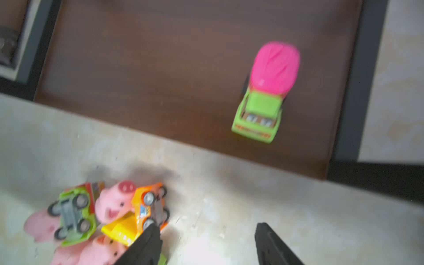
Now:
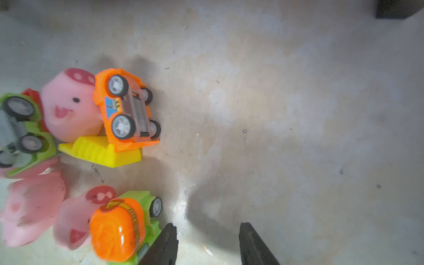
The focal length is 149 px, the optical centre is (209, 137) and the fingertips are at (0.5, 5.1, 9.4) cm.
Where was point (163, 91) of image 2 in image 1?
[174, 190]
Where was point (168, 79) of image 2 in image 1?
[178, 183]
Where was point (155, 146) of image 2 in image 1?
[164, 227]
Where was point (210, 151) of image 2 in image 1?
[201, 235]
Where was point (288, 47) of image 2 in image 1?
[254, 180]
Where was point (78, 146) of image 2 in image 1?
[116, 231]
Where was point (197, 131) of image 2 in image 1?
[194, 220]
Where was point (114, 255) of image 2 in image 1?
out of view
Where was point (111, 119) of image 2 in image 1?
[142, 220]
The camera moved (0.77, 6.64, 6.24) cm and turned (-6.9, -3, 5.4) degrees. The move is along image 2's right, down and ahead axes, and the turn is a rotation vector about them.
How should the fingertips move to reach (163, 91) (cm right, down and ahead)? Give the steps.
Same point in image 1: (174, 190)
Lens distortion: small, but non-square pixels can throw off triangulation
Depth: about 10.4 cm
Right of the camera: about -3.2 cm
Down from the camera: about -3.0 cm
Offset = (right, down, depth) - fingertips = (-3.2, -3.0, 10.4) - (0.5, 5.1, 9.4) = (-3.7, -8.1, 1.0) cm
Between the fingers? no
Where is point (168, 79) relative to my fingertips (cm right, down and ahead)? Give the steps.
Same point in image 1: (178, 183)
Lens distortion: small, but non-square pixels can throw off triangulation
Depth: about 10.3 cm
Right of the camera: about -2.8 cm
Down from the camera: about -3.8 cm
Offset = (right, down, depth) - fingertips = (-2.8, -3.8, 10.3) - (0.5, 5.1, 9.4) = (-3.3, -8.9, 0.9) cm
Between the fingers? no
